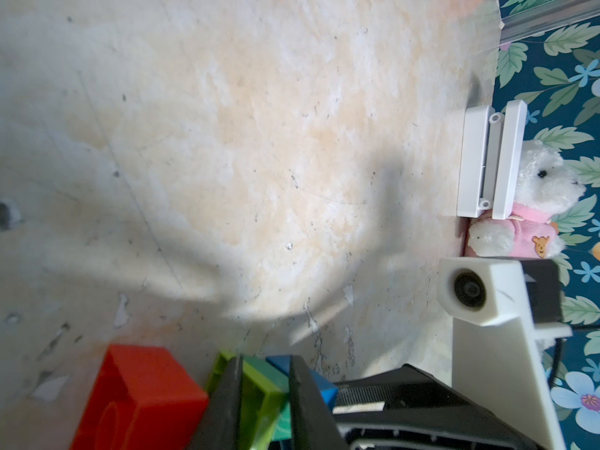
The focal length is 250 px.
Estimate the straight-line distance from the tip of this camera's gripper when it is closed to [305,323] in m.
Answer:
0.054

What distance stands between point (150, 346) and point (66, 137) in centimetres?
6.5

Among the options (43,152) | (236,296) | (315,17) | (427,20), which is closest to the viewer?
(43,152)

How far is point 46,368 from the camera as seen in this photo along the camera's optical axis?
60mm

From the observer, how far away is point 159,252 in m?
0.080

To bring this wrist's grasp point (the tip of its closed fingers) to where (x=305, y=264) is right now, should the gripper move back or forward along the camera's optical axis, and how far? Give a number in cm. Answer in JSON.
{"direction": "forward", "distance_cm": 4.6}

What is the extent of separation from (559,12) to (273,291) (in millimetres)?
724

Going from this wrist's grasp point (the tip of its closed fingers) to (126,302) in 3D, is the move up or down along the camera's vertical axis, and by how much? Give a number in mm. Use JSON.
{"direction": "up", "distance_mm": 28}

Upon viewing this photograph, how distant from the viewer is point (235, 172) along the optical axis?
0.100 meters

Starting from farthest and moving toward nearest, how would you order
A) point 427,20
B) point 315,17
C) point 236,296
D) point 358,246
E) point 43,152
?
point 427,20, point 358,246, point 315,17, point 236,296, point 43,152

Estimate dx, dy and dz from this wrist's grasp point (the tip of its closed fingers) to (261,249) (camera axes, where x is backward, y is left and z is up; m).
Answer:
(-0.021, 0.006, 0.041)

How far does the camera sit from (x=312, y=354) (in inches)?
6.10

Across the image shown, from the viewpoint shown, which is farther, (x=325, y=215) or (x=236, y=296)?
(x=325, y=215)

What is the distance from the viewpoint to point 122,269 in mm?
72

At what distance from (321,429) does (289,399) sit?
0.022 meters

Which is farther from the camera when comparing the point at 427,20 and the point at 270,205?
the point at 427,20

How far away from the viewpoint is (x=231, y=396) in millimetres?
69

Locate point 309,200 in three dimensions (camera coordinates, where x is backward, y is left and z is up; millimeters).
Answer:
(-137, -4, 13)

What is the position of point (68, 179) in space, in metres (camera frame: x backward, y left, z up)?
(-0.060, 0.062, 0.012)

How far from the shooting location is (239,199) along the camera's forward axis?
10.2 cm

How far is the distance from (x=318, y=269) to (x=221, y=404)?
0.092 meters

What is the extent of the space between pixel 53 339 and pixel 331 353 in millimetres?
151

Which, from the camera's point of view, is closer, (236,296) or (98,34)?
(98,34)

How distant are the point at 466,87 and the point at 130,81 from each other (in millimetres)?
437

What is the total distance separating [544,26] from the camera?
0.531 m

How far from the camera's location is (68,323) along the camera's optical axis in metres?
0.063

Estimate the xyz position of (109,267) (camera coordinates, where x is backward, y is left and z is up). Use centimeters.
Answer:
(-6.9, 5.8, -1.2)
